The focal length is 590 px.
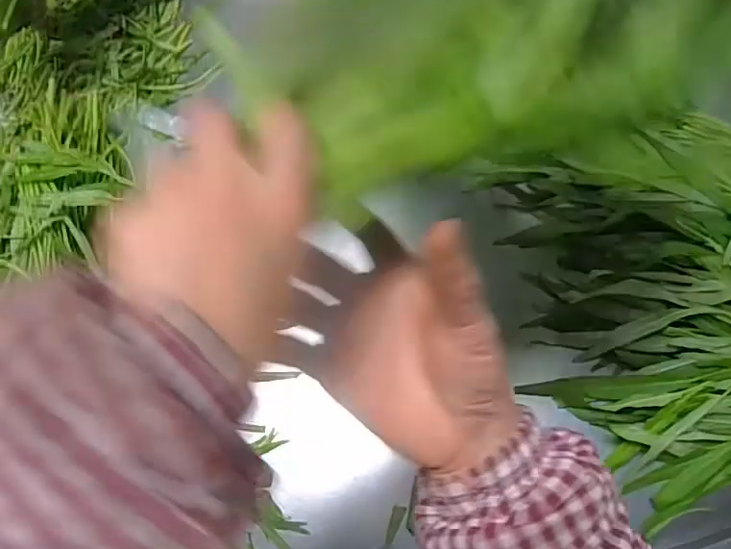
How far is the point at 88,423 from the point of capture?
0.463 feet

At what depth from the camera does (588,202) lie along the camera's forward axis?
0.589 m

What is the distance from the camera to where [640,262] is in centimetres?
51.7

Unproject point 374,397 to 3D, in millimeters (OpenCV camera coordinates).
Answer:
(4, 57, 269)

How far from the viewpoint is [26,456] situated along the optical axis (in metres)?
0.140

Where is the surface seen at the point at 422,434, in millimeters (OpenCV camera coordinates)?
(26, 72, 262)

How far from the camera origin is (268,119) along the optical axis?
21.2 cm

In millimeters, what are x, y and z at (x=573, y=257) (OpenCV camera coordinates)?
(210, -20, 575)

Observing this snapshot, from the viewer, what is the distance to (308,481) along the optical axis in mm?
552

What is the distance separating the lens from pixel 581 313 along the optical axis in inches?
21.60

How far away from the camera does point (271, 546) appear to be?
52.9 centimetres

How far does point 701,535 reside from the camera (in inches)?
18.42
